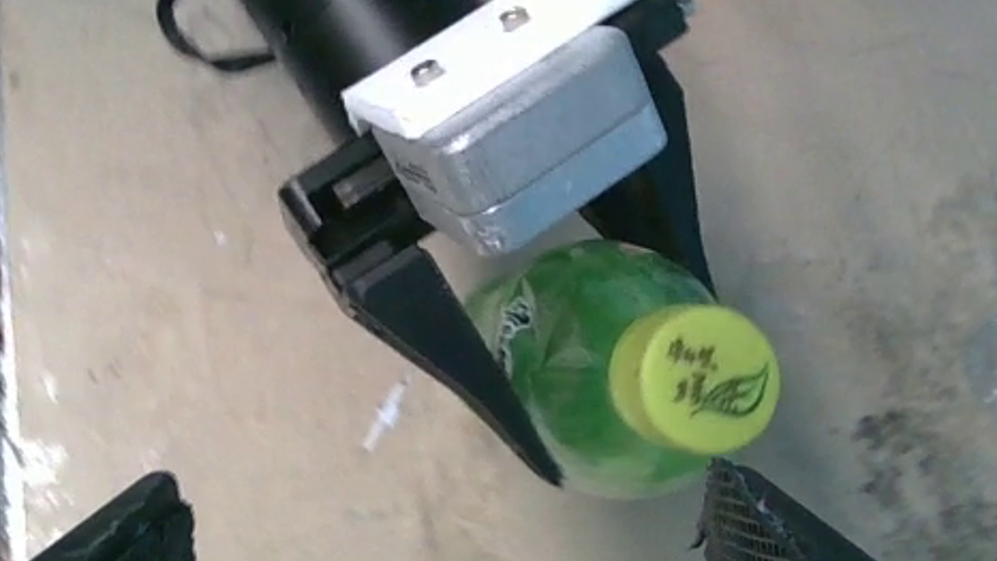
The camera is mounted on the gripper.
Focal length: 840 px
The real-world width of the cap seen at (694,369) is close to 3.3 centimetres.
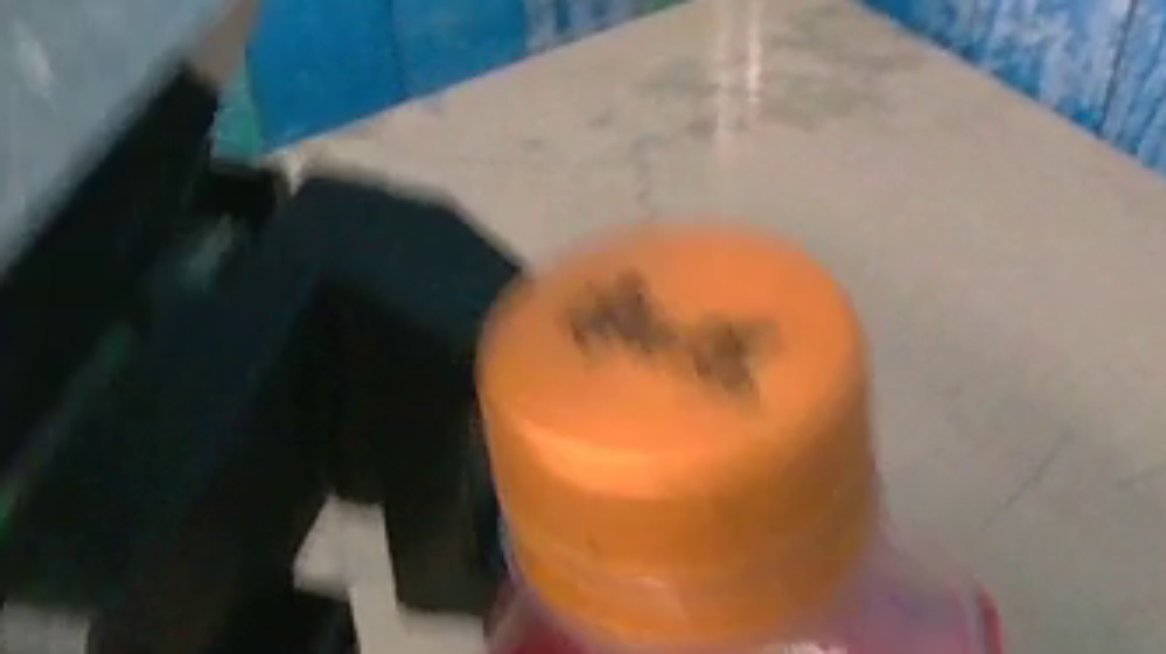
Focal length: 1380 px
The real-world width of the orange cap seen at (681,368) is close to 2.8 centimetres.
